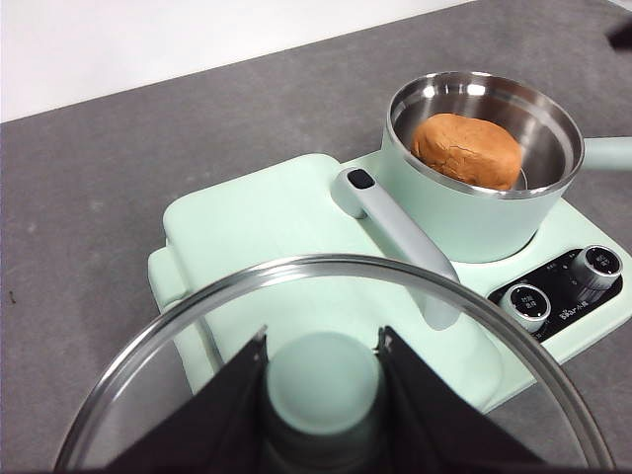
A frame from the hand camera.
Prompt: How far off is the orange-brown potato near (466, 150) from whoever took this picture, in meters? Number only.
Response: 0.357

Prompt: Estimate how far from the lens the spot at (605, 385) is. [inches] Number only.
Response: 14.9

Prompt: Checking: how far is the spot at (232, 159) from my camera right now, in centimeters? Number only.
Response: 53.6

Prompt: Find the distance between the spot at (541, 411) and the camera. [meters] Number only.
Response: 0.362

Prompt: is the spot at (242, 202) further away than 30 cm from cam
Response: Yes.

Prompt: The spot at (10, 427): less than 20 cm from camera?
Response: No.

